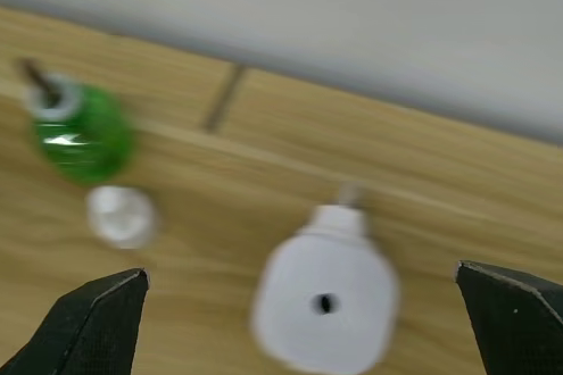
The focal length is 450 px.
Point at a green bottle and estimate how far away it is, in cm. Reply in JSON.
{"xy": [85, 138], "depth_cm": 20.3}
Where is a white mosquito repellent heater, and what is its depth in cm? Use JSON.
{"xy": [328, 294], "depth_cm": 19.5}
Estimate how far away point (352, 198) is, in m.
0.24
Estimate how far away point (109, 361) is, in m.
0.08
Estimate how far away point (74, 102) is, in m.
0.19
